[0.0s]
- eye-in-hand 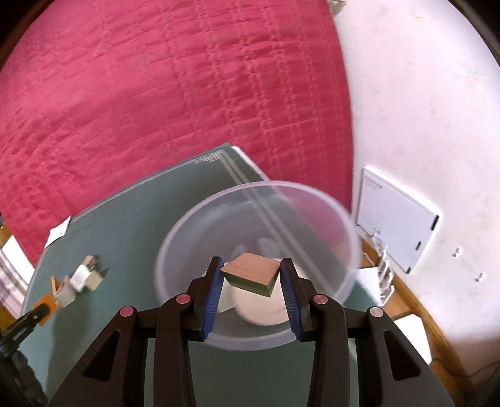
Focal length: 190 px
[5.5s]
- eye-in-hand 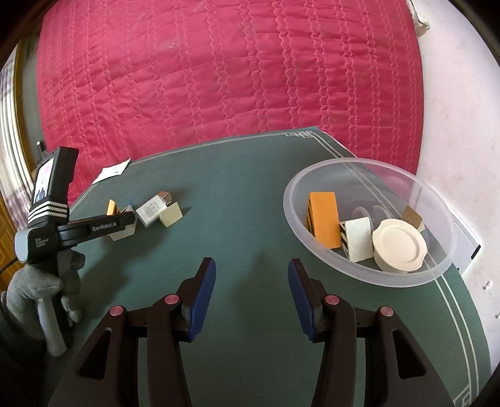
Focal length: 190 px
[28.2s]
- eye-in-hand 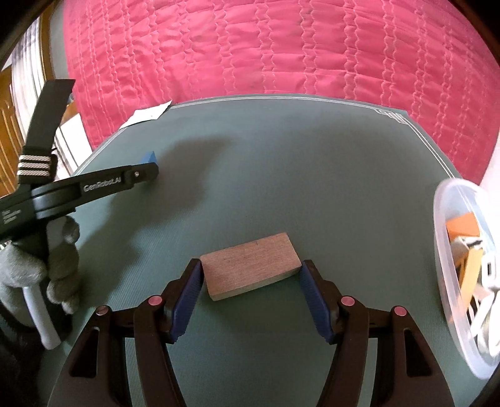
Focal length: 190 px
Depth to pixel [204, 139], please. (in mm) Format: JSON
{"result_mm": 275}
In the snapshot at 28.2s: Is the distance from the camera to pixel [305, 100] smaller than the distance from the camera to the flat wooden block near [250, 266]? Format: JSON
{"result": false}
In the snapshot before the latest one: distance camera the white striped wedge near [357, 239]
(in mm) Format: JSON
{"result_mm": 166}
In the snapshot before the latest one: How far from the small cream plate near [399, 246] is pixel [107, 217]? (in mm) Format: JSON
{"result_mm": 298}
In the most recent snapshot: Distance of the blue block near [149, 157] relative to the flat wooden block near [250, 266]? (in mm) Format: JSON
{"result_mm": 170}
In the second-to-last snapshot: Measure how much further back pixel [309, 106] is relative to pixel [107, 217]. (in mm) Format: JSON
{"result_mm": 342}
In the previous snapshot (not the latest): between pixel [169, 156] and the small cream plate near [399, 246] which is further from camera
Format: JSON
{"result": "pixel [169, 156]"}
